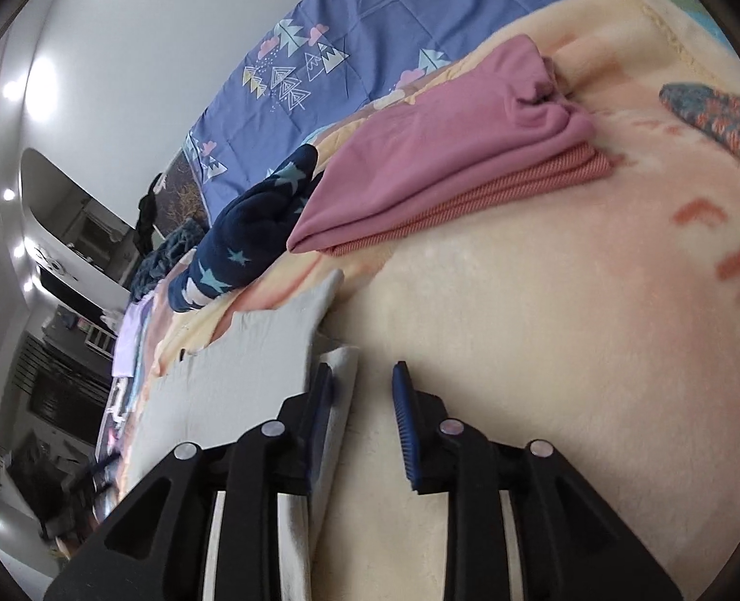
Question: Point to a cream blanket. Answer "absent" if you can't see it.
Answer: <537, 320>

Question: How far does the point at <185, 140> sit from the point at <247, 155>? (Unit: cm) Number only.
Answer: 37.1

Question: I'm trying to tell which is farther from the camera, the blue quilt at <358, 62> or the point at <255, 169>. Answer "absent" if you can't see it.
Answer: point at <255, 169>

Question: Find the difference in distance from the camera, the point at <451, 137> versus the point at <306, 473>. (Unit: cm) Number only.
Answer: 7.6

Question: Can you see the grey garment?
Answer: yes

